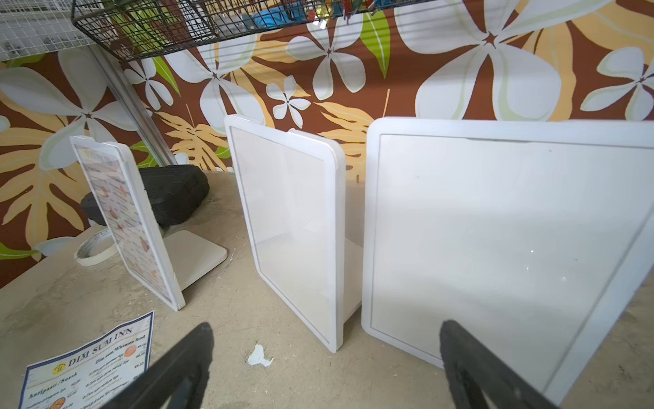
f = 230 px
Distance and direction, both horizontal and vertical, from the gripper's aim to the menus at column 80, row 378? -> 0.306 metres to the left; 0.220 metres down
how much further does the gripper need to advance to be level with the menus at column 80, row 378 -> 0.099 metres
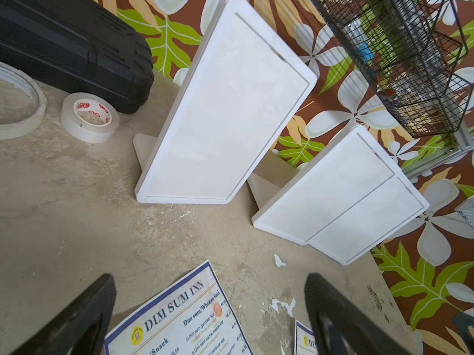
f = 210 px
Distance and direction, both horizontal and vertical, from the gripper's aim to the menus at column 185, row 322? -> 0.030 metres to the left; 0.142 metres down
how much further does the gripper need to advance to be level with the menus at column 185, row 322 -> 0.062 metres
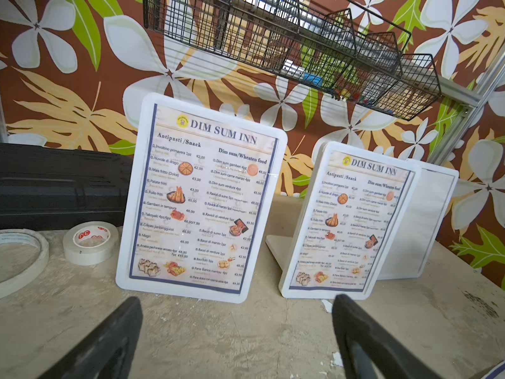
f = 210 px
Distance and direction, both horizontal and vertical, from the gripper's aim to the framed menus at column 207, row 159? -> 0.037 metres to the left; 0.002 metres up
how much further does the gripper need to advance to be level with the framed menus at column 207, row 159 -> 0.174 metres
